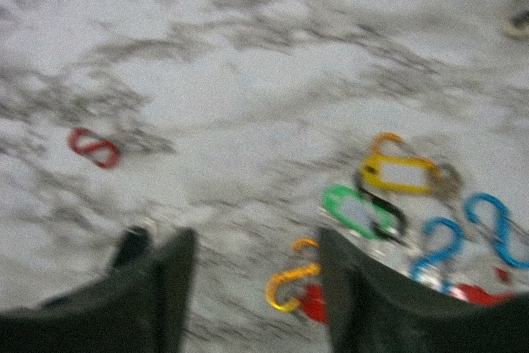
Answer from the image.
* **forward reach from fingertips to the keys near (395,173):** 7.0 cm.
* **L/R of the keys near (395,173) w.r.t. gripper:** Right.
